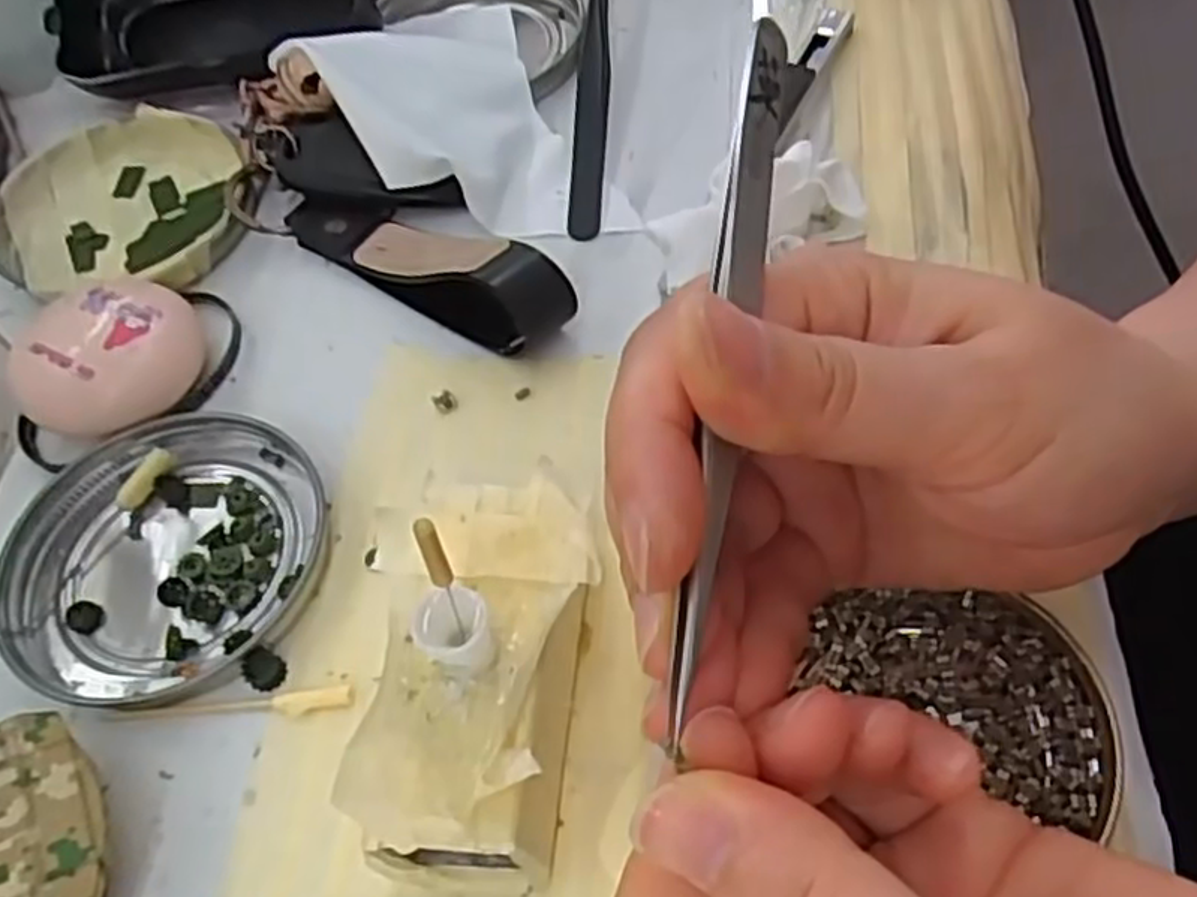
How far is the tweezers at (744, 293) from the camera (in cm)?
16.0
